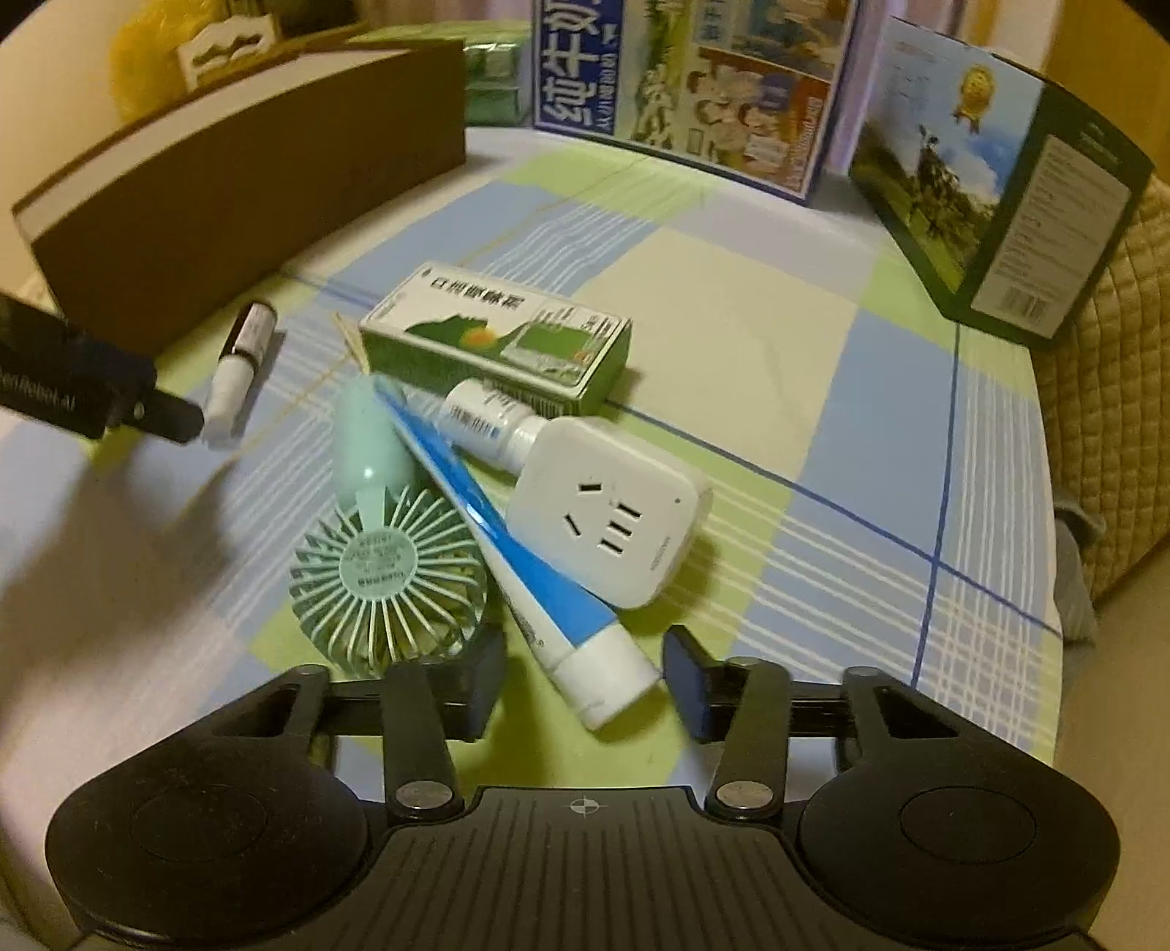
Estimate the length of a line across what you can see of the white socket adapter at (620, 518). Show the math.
Actual size: about 5.9 cm
Edge pixels: (522, 467), (686, 553)
Size in pixels = sqrt((686 - 522)^2 + (553 - 467)^2) = 185 px
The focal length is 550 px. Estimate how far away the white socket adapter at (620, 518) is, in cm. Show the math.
Depth = focal length * actual size / size in pixels = 550 * 5.9 / 185 = 17.5 cm
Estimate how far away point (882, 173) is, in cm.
38.7
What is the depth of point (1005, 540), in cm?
21.6
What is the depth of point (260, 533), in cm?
19.6
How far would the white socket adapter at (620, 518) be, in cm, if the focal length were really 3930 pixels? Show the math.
Depth = focal length * actual size / size in pixels = 3930 * 5.9 / 185 = 125.3 cm
